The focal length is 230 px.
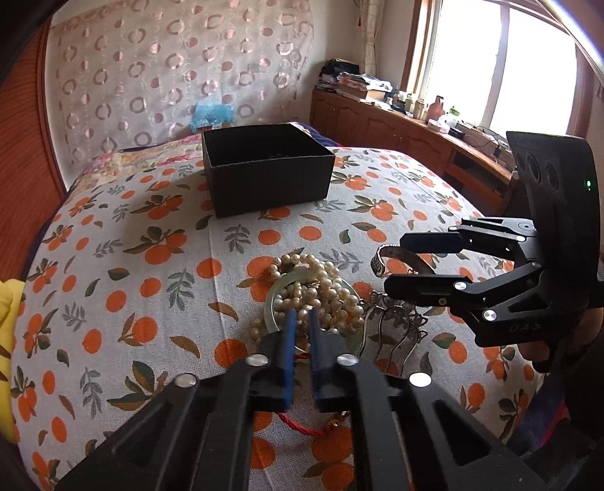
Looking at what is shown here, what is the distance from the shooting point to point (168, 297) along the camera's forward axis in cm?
15.3

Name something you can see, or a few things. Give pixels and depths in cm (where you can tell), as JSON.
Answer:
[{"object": "wooden cabinet", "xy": [396, 128], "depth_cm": 129.6}, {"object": "pearl necklace", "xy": [320, 291]}, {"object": "pale green jade bangle", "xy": [272, 302]}, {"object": "open black box", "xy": [264, 170], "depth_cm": 20.2}]

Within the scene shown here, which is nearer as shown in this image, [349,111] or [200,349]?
[200,349]

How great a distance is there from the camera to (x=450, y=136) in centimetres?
107.8

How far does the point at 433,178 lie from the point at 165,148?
1291mm

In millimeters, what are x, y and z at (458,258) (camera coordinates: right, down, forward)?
(182, 2, 226)

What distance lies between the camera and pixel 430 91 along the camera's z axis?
1348 millimetres

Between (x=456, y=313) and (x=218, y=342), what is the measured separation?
14.7 centimetres

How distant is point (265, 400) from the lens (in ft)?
0.210

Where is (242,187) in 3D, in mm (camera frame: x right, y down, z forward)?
(-55, -64, 205)

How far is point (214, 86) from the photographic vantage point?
4.830 feet

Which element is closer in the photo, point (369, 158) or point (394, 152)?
point (369, 158)

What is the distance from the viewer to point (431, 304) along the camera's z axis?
12.0 centimetres

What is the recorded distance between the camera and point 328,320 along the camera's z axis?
140 millimetres

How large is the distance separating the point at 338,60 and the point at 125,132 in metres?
1.968

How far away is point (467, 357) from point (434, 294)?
90 millimetres

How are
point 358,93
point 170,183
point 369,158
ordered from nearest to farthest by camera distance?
point 170,183 < point 369,158 < point 358,93

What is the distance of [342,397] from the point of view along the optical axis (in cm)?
6.5
